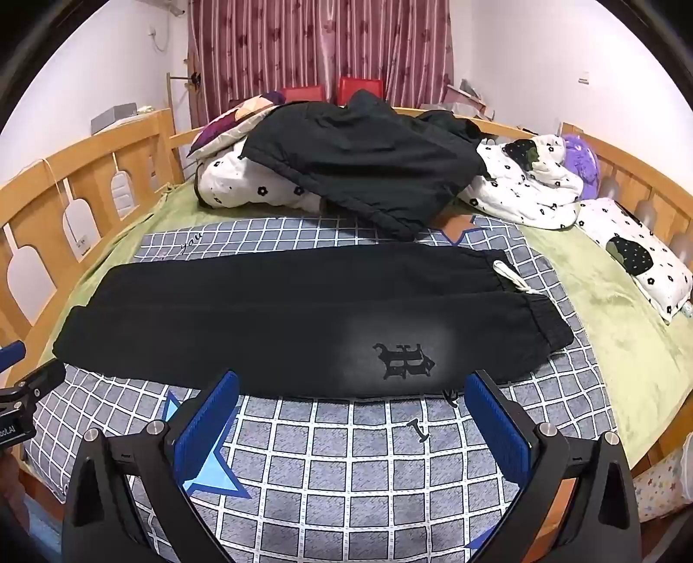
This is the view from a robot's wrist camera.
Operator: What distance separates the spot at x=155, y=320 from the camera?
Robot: About 36.6 cm.
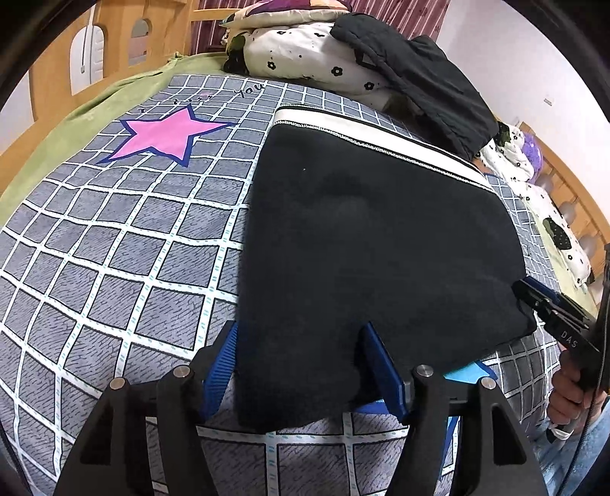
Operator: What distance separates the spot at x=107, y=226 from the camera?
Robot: About 13.8 cm.
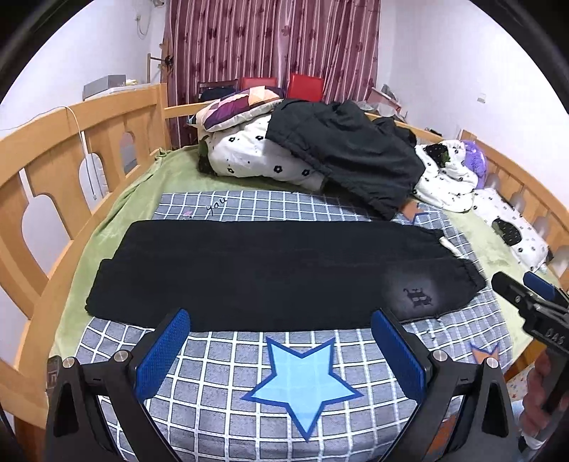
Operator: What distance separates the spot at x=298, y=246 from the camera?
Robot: About 50.7 cm.
